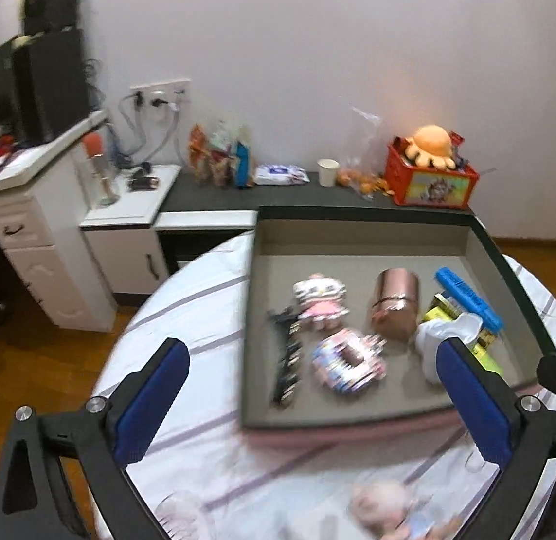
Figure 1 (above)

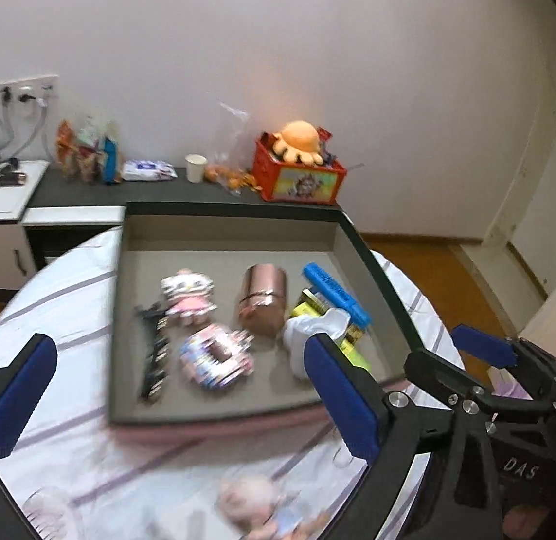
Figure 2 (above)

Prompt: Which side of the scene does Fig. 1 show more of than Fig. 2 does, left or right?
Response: left

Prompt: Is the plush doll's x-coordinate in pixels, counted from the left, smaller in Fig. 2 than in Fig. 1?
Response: yes

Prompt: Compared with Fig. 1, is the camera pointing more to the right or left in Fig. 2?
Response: right

